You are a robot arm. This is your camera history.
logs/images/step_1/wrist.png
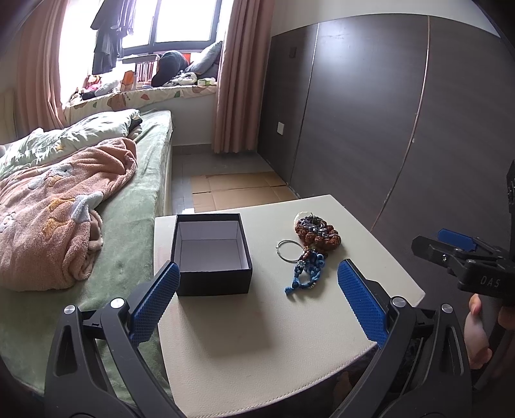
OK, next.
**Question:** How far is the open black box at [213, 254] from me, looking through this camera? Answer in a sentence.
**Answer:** It's roughly 0.319 m from the lens.

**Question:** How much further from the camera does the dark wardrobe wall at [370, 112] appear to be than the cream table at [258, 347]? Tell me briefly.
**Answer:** By about 0.486 m.

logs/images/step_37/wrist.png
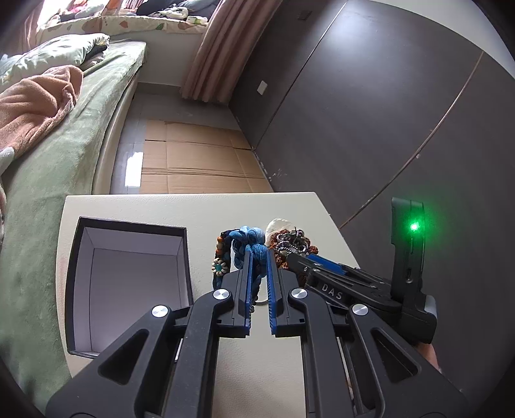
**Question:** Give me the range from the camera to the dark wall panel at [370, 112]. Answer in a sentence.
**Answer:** That's 0.598 m.

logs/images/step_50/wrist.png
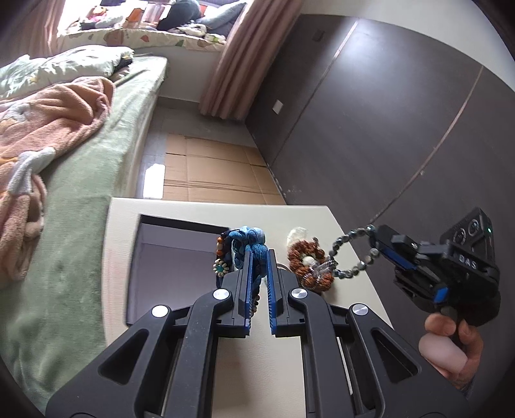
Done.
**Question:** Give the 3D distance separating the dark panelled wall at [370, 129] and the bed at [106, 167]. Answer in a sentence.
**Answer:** I'd say 0.894 m.

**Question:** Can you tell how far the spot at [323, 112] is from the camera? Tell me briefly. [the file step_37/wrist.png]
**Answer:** Around 0.790 m.

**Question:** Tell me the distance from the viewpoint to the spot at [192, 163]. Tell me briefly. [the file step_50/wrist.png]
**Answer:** Estimated at 1.075 m.

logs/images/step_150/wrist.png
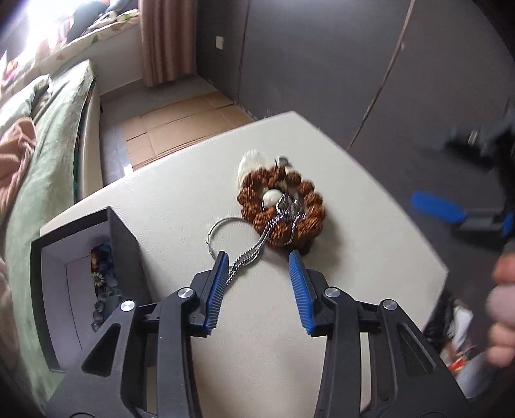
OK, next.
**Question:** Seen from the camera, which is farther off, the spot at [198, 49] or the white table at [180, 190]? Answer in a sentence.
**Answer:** The spot at [198, 49] is deeper.

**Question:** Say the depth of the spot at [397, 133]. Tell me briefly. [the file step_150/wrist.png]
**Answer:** Roughly 0.447 m.

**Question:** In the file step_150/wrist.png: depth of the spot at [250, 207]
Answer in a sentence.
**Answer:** I'd say 0.184 m.

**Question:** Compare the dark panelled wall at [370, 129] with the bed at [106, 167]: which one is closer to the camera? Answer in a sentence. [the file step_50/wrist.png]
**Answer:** The closer one is the bed.

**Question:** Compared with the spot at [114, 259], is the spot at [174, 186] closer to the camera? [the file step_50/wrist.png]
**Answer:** no

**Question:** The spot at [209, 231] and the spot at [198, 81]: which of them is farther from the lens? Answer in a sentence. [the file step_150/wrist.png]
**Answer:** It's the spot at [198, 81].

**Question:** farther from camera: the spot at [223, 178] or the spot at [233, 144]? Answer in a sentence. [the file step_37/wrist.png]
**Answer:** The farther one is the spot at [233, 144].

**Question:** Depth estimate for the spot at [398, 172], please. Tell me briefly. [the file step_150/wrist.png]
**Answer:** Looks like 0.501 m.

